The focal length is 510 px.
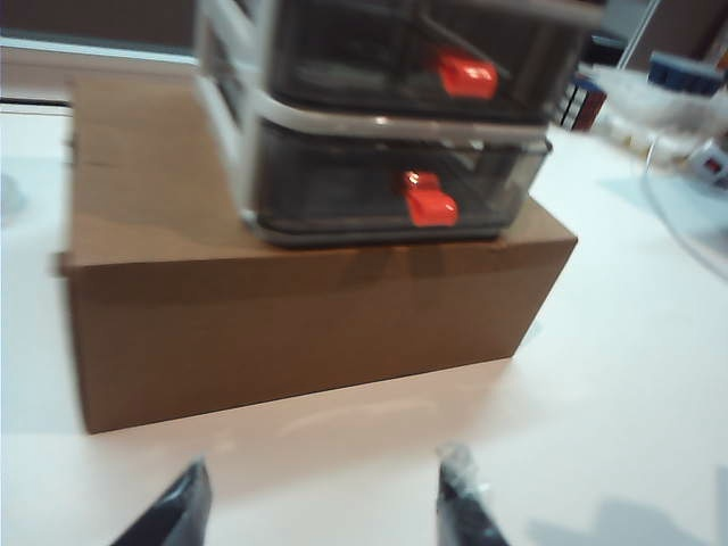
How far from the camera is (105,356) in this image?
208mm

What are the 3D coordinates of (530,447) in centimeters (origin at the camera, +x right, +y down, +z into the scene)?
(8.5, 9.4, 28.1)

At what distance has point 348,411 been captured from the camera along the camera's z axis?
27.2 cm

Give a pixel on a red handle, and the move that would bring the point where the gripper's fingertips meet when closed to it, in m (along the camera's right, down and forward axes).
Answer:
[428,205], offset (0.033, -0.067, 0.125)

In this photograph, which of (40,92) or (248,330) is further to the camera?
(40,92)

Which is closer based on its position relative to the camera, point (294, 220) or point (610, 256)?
point (294, 220)

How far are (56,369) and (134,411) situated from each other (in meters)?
0.06

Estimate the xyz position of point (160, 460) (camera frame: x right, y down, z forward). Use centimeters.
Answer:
(-9.3, 8.1, 22.7)

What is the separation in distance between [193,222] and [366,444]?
0.443 feet

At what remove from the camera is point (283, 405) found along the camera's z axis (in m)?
0.27

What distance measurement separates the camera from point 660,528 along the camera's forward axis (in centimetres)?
25.8

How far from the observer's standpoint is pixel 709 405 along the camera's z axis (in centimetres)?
34.5

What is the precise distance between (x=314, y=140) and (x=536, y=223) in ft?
0.49

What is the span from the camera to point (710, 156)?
2.320 ft

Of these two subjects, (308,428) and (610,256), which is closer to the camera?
(308,428)

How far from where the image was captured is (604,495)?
10.48 inches

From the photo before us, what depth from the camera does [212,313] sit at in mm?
218

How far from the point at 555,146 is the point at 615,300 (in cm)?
37.3
